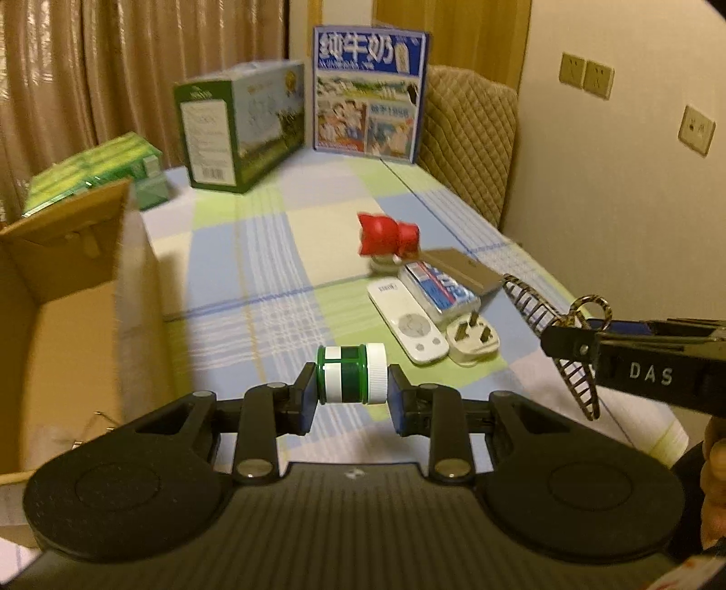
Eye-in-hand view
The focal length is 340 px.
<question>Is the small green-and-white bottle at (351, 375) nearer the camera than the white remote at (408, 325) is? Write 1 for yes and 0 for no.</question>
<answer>1</answer>
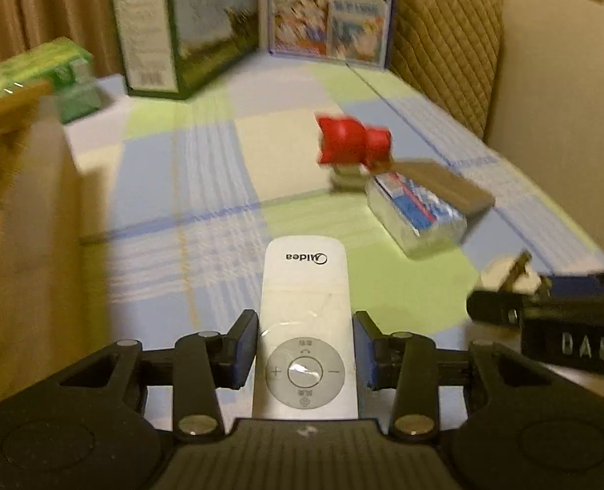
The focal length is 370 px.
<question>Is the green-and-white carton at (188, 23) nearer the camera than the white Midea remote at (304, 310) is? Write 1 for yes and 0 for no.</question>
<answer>0</answer>
